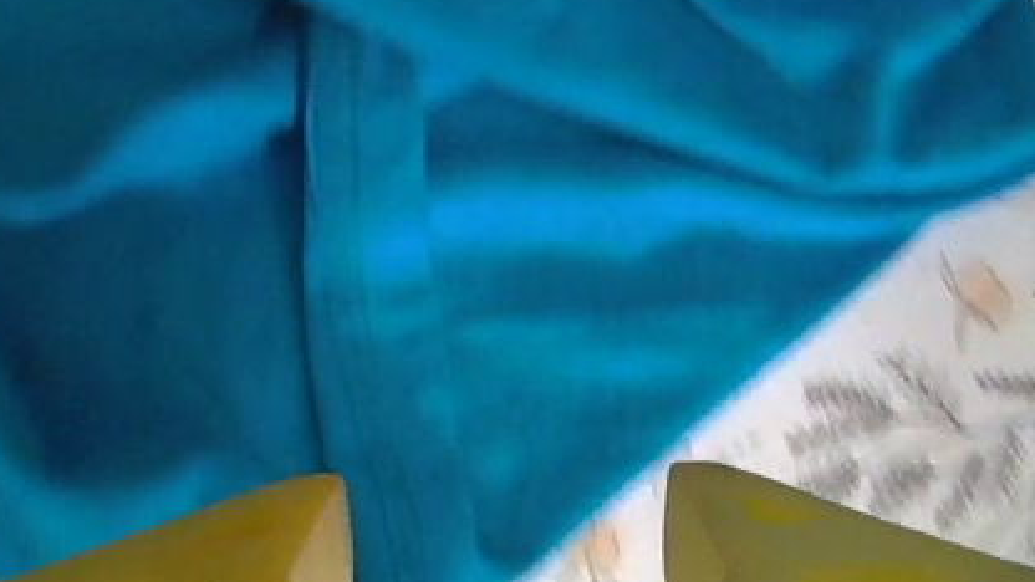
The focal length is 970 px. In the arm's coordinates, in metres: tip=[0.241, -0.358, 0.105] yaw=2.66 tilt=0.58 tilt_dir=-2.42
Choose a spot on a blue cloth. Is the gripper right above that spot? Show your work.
Blue cloth: pixel (364, 23)
Spot straight below the gripper: (402, 396)
Error right in the picture: about -0.008 m
Error up in the picture: about 0.063 m
Picture right, in the arm's axes = (cos(yaw), sin(yaw)) = (cos(2.66), sin(2.66)) = (-0.886, 0.463)
Picture up, in the arm's axes = (-sin(yaw), cos(yaw)) = (-0.463, -0.886)
Move = error right * picture right + error up * picture up = -0.008 * (-0.886, 0.463) + 0.063 * (-0.463, -0.886) = (-0.022, -0.060) m
Goal = tip + move = (0.241, -0.358) + (-0.022, -0.060) = (0.219, -0.418) m
Distance to move = sqrt((-0.022)^2 + (-0.060)^2) = 0.064 m
Lined up (within 0.02 m)? 0.064 >= 0.02, so no
